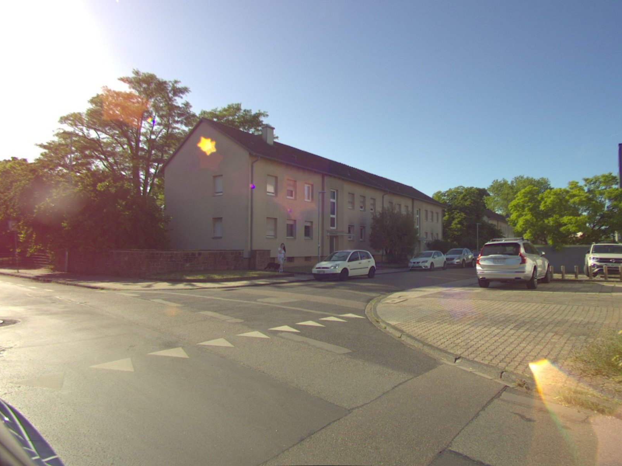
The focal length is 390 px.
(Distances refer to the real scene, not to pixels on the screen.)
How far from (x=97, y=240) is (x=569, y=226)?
2819cm

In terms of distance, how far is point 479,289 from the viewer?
46.1 ft

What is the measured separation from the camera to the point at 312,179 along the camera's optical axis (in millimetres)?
29775

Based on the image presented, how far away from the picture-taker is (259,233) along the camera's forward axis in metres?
25.1

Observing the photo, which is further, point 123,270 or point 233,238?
point 233,238

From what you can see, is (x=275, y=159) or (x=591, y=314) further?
(x=275, y=159)

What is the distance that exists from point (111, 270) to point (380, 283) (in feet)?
46.2

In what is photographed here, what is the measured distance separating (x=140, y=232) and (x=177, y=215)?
485 centimetres

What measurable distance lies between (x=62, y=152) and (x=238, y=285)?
26206 millimetres

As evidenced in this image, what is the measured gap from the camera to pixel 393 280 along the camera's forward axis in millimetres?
18823

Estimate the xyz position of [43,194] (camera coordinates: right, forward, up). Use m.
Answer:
(-16.93, 25.28, 2.37)

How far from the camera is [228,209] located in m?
25.4

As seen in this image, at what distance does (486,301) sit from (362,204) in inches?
1026

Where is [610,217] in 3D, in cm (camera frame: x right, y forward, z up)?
(1907, 2398, 98)

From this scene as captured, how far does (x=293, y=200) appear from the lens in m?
28.2

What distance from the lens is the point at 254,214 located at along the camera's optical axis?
24.8m

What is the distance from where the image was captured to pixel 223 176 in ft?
84.6

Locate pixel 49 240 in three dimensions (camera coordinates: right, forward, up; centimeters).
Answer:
(-1732, 2648, -52)

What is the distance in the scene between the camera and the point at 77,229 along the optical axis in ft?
72.9

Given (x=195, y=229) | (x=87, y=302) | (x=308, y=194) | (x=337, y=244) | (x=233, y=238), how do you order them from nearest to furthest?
(x=87, y=302), (x=233, y=238), (x=195, y=229), (x=308, y=194), (x=337, y=244)

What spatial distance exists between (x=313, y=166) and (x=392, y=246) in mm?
9039

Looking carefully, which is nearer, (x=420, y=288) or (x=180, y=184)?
(x=420, y=288)

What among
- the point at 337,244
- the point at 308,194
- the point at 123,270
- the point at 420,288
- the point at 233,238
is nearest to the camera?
the point at 420,288
